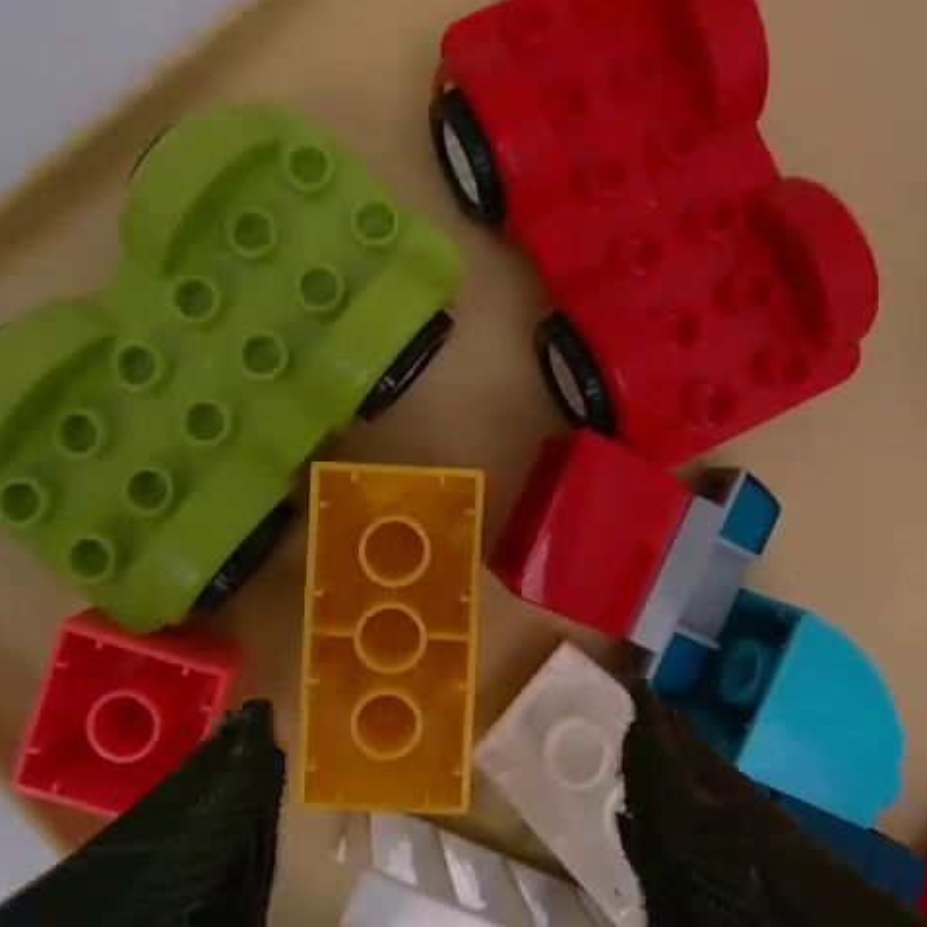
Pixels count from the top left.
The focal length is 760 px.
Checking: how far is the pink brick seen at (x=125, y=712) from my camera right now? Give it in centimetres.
Roughly 14.3 cm.
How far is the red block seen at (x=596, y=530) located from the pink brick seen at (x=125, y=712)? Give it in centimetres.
Roughly 9.6 cm.
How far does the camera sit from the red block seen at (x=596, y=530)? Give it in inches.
Roughly 5.5 in.
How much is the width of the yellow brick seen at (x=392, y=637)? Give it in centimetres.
Roughly 3.2 cm.
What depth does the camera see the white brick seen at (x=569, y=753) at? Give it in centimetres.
Roughly 14.6 cm.
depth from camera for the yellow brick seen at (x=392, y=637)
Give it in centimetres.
Roughly 14.2 cm.
